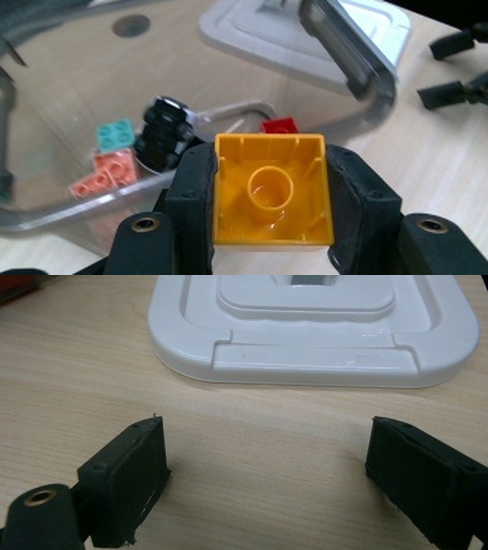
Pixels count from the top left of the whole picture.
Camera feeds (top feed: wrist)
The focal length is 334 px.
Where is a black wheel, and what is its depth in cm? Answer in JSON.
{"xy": [163, 129], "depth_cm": 28.6}
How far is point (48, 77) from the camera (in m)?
0.26
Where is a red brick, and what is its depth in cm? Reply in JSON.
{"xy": [279, 124], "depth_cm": 31.3}
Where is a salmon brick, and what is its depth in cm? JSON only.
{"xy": [105, 173], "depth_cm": 26.6}
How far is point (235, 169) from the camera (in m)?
0.11
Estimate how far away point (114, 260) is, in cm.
6.0
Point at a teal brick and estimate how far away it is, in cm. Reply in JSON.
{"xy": [114, 134], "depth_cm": 30.7}
